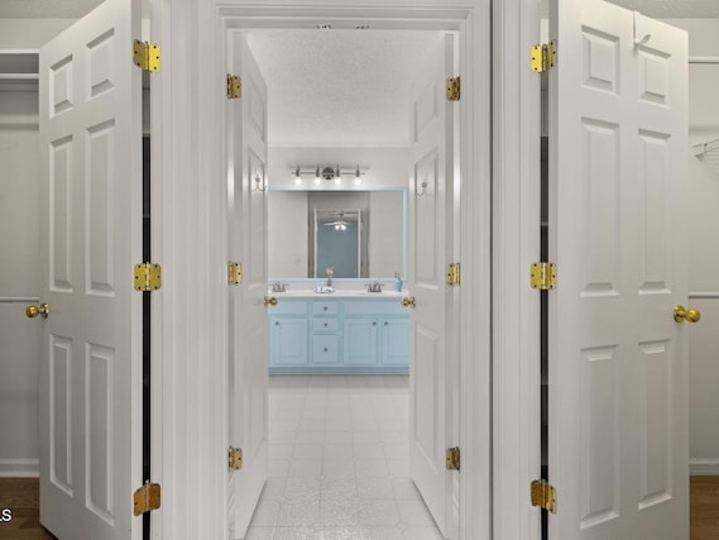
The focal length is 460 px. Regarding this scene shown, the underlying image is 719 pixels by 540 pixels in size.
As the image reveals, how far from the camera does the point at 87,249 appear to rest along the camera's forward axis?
164 cm

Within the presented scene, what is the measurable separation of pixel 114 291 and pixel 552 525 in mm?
1629

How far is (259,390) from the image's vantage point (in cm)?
223

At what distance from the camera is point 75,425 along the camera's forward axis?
1696 millimetres

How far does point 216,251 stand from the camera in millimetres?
1644

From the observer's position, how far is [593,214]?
1532 millimetres

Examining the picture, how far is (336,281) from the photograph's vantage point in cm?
530

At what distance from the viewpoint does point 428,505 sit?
2098 mm

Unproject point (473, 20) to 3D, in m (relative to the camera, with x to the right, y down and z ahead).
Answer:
(0.41, -0.89, 1.65)

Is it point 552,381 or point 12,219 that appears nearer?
point 552,381

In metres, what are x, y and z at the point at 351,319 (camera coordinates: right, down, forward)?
(-0.08, 0.51, 4.79)

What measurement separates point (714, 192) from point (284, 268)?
13.1 feet

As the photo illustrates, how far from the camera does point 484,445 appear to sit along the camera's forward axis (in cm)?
164

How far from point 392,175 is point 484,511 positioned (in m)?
4.11

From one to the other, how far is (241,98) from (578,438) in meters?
1.75

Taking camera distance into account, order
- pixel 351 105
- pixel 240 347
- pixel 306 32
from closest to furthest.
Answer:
1. pixel 240 347
2. pixel 306 32
3. pixel 351 105

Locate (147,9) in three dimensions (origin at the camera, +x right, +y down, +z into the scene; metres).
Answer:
(-0.97, -1.19, 2.14)

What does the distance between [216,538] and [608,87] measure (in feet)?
6.79

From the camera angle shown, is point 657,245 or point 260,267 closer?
point 657,245

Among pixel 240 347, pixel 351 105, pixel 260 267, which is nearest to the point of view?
pixel 240 347

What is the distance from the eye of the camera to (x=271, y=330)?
15.6 feet

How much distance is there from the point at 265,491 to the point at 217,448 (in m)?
0.84
